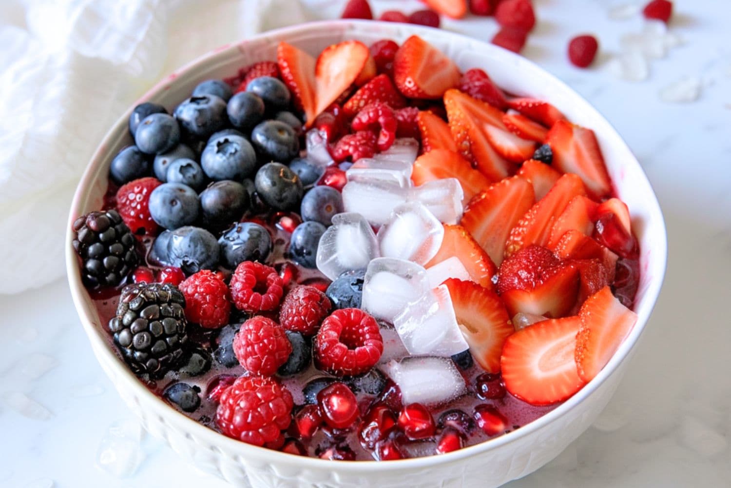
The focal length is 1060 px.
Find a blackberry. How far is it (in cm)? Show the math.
Pixel: (150, 328)
Opposite edges: (149, 284), (152, 376)
Size in pixels = sqrt((152 - 149)^2 + (376 - 284)^2) = 92 px
Actual size: about 2.5 cm
Depth = focal length * actual size / size in pixels = 1060 * 2.5 / 92 = 28.8 cm
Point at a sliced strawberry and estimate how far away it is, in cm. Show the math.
Pixel: (600, 331)
Opposite edges: (584, 379), (613, 296)
Size in pixels = sqrt((613 - 584)^2 + (379 - 296)^2) = 88 px
Actual size: about 2.4 cm
Depth = focal length * actual size / size in pixels = 1060 * 2.4 / 88 = 28.9 cm
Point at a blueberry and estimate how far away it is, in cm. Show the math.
Pixel: (229, 158)
Opposite edges: (200, 159), (256, 156)
Size in pixels = sqrt((256 - 200)^2 + (159 - 156)^2) = 56 px
Actual size: about 1.7 cm
Depth = focal length * actual size / size in pixels = 1060 * 1.7 / 56 = 32.2 cm
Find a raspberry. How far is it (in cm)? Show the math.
Pixel: (254, 410)
Opposite edges: (216, 417), (293, 402)
Size in pixels = sqrt((293 - 216)^2 + (417 - 402)^2) = 78 px
Actual size: about 2.0 cm
Depth = focal length * actual size / size in pixels = 1060 * 2.0 / 78 = 27.2 cm
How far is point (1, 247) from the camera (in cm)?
33.6
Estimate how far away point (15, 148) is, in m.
0.342
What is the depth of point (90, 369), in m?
0.330
